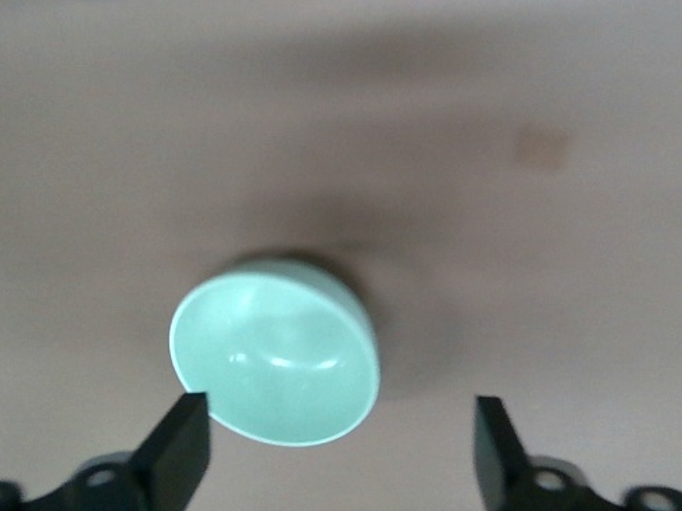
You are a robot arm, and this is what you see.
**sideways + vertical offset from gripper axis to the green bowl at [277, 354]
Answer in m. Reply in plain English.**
The sideways and vertical offset from the gripper's axis to the green bowl at [277, 354] is 0.056 m to the left and 0.053 m down.

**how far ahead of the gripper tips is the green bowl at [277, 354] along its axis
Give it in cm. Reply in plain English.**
Moving straight along its axis, the tool tip reaches the level of the green bowl at [277, 354] after 18.7 cm.

